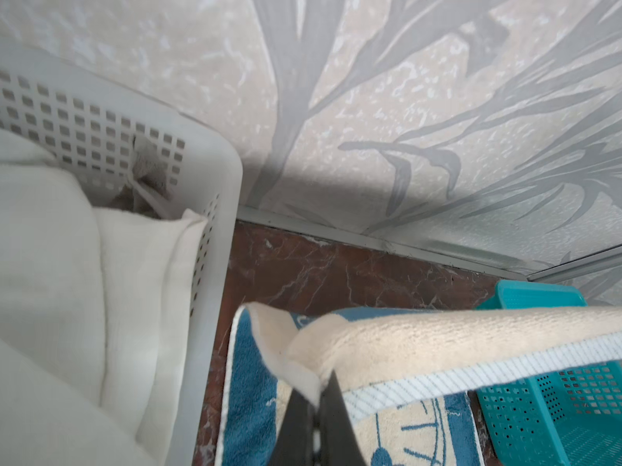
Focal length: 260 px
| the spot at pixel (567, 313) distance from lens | 5.6 inches. |
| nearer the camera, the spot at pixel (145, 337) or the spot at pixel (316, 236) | The spot at pixel (145, 337). |
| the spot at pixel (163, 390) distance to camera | 5.6 inches. |
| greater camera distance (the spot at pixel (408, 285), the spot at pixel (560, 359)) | The spot at pixel (408, 285). |
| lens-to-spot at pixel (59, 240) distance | 5.5 inches. |
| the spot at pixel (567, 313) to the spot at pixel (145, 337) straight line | 9.1 inches. |
